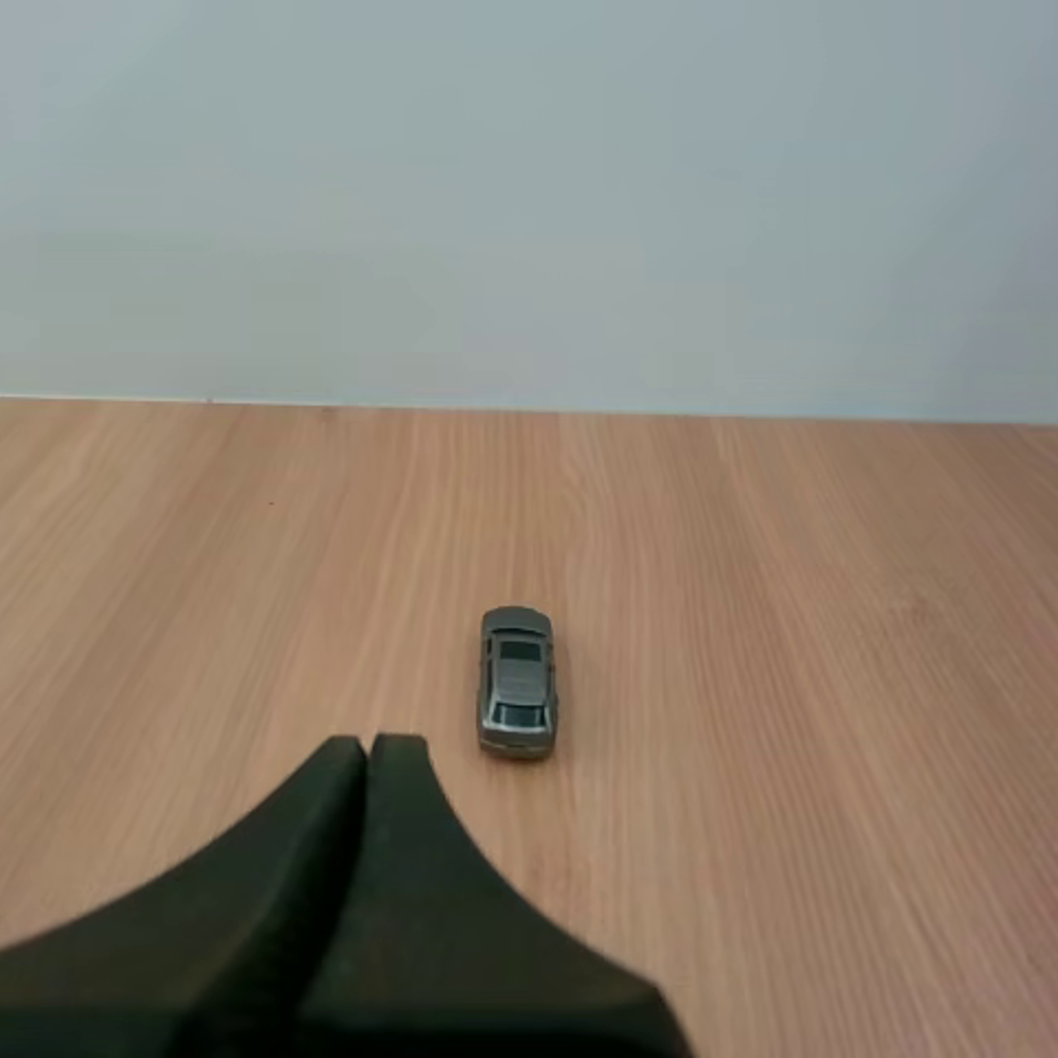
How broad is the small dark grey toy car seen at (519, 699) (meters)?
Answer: 0.024 m
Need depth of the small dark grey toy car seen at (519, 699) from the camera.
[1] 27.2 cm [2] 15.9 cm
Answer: 1
